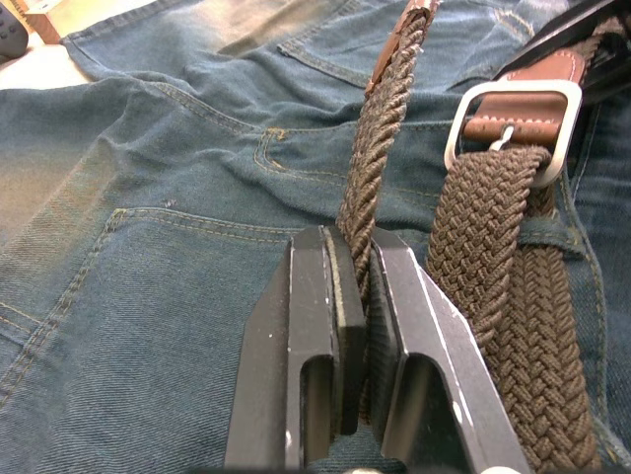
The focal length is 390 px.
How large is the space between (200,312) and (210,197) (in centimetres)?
7.9

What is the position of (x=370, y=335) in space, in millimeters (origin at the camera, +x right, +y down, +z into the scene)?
(10, 18, 70)

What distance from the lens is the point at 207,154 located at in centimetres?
26.6

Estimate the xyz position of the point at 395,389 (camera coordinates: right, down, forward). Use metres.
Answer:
(0.013, 0.024, 0.061)

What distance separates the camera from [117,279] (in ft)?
0.70

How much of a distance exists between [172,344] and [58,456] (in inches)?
2.48

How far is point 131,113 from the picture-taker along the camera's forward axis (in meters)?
0.29

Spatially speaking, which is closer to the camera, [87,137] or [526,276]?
[526,276]

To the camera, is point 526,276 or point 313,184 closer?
point 526,276

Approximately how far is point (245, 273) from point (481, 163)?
0.13 m

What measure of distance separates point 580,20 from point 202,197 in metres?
0.22

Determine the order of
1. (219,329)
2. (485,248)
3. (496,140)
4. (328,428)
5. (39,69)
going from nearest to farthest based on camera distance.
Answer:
(328,428) < (485,248) < (496,140) < (219,329) < (39,69)

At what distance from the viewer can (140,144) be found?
0.901ft

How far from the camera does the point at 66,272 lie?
0.23 meters

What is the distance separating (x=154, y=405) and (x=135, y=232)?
0.11 meters

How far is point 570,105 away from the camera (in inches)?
5.49

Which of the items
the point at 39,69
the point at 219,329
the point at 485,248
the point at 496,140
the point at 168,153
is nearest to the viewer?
the point at 485,248

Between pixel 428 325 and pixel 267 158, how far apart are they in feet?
0.68

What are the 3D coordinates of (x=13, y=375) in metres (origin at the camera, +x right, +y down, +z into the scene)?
(-0.152, 0.070, 0.189)

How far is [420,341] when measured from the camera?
59mm

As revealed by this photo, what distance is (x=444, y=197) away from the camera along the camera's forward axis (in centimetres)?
12.6

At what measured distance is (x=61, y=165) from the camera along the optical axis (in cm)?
29.0

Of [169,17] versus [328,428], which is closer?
[328,428]
